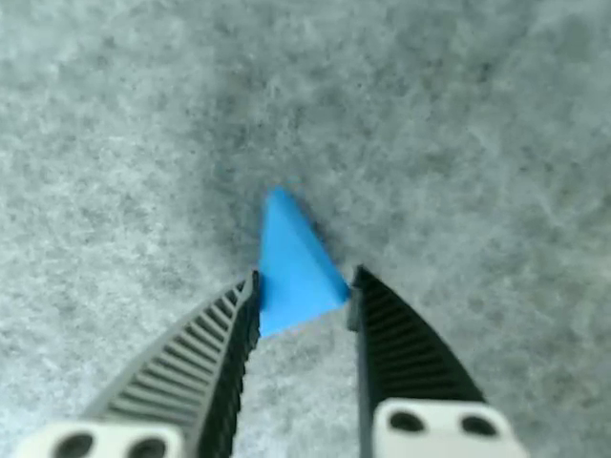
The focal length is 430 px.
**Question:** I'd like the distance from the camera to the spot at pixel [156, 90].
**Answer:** approx. 95mm

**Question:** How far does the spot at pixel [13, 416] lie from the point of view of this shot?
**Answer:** approx. 139mm

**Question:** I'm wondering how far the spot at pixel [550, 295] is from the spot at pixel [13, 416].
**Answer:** approx. 169mm

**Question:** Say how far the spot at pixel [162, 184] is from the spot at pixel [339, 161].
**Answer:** approx. 43mm

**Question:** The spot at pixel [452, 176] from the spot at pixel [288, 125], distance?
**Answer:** approx. 42mm

